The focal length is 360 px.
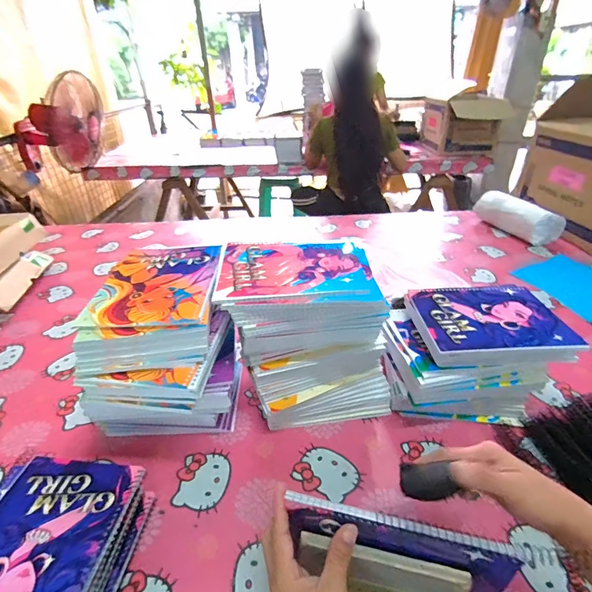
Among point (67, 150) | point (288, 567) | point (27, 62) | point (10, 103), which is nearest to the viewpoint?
point (288, 567)

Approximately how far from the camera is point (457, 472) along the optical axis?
0.31 metres

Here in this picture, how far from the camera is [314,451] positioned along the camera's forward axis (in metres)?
0.53

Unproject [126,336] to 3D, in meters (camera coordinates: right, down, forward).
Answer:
(-0.192, 0.046, 0.403)

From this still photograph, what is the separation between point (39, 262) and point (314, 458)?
0.90 metres

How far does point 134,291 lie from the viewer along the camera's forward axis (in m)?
0.46

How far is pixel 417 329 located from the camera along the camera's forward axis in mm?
557

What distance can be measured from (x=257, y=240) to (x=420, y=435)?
0.83m

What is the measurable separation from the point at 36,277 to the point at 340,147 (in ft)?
4.34

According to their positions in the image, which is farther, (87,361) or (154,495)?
(154,495)

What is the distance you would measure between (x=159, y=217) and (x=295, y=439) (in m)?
2.21

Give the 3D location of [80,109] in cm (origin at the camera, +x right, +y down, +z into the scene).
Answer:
(-100.0, -86.5, 165.2)

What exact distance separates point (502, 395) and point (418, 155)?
1957mm

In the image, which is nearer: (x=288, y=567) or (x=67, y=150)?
(x=288, y=567)

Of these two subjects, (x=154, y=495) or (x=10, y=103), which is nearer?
(x=154, y=495)

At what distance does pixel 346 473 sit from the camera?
1.627 feet

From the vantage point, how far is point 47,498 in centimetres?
40.5

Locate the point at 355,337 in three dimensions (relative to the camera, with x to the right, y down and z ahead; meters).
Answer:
(0.086, 0.060, 0.514)

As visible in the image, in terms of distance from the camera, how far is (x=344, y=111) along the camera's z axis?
156.1cm

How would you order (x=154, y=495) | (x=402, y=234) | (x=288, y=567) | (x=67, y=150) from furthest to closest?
(x=67, y=150) → (x=402, y=234) → (x=154, y=495) → (x=288, y=567)

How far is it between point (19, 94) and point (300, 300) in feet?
8.01

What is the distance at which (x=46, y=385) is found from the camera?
0.64 meters

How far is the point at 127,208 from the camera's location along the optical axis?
2579 millimetres
